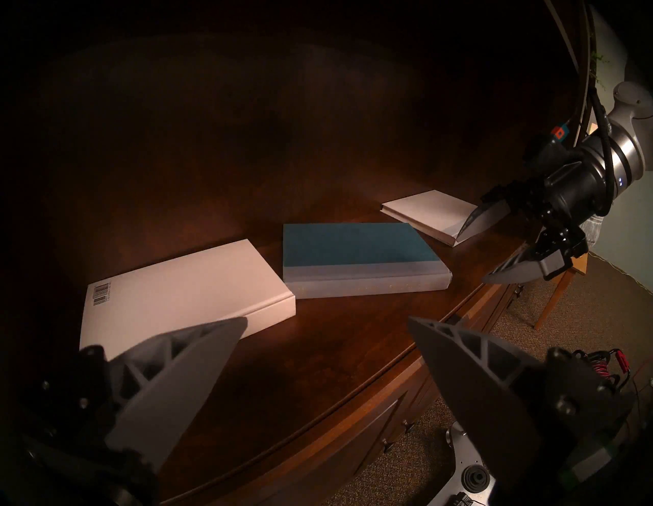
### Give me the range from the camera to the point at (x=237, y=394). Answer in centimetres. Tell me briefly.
The range from the camera to the point at (x=237, y=394) is 22 cm.

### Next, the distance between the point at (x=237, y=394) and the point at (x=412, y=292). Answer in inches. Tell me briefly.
Measured in 3D, the distance from the point at (x=237, y=394) to the point at (x=412, y=292) is 10 in.

